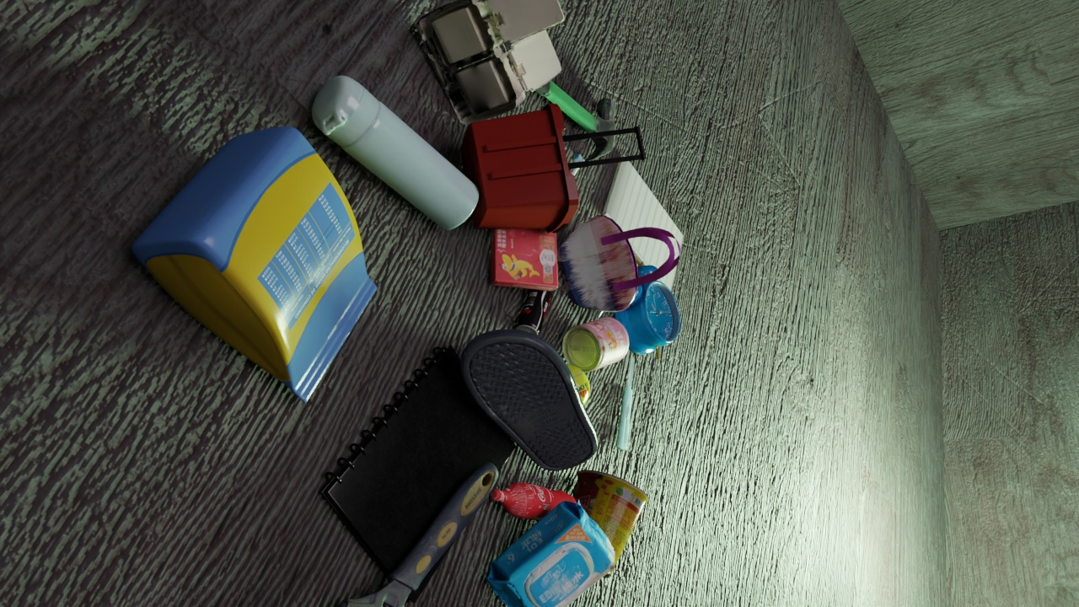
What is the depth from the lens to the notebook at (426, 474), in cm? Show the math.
Opposite edges: (475, 401), (348, 529)
Actual size across the line of sight ≈ 19.7 cm
Apparent size = √((475 - 348)² + (529 - 401)²) = 180 px
Focal length ≈ 770 px
Depth = focal length · actual size / apparent size = 770 · 19.7 / 180 = 84.3 cm
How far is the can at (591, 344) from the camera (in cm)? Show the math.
Opposite edges: (563, 355), (627, 333)
Actual size across the line of sight ≈ 9.5 cm
Apparent size = √((627 - 563)² + (355 - 333)²) = 68 px
Depth = focal length · actual size / apparent size = 770 · 9.5 / 68 = 107.6 cm
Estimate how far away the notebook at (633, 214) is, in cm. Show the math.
Opposite edges: (621, 163), (671, 288)
Actual size across the line of sight ≈ 22.9 cm
Apparent size = √((671 - 621)² + (288 - 163)²) = 135 px
Depth = focal length · actual size / apparent size = 770 · 22.9 / 135 = 130.6 cm
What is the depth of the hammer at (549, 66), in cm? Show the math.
Opposite edges: (513, 43), (612, 149)
Actual size across the line of sight ≈ 21.4 cm
Apparent size = √((612 - 513)² + (149 - 43)²) = 145 px
Depth = focal length · actual size / apparent size = 770 · 21.4 / 145 = 113.6 cm
